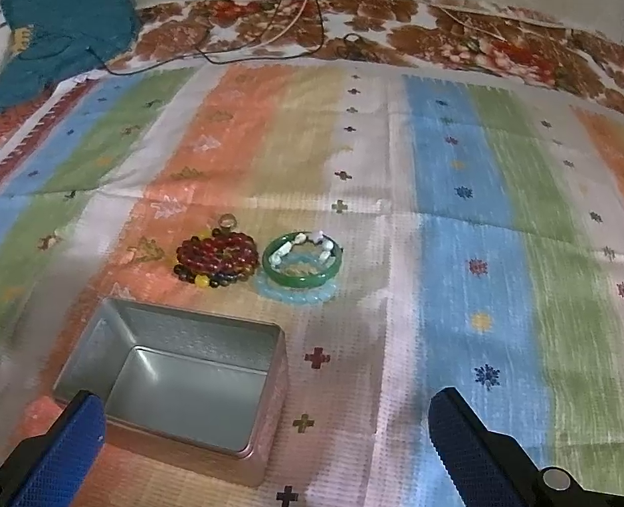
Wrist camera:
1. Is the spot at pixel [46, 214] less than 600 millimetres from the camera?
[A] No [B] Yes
[B]
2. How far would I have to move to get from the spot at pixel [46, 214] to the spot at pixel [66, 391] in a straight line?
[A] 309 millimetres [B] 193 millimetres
[A]
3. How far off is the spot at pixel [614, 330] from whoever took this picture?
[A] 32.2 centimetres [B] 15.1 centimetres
[A]
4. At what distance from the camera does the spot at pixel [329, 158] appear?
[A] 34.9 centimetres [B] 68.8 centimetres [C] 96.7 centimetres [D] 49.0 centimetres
[D]
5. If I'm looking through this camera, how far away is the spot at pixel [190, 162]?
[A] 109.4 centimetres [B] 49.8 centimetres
[B]
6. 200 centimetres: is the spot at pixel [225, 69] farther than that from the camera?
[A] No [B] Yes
[A]
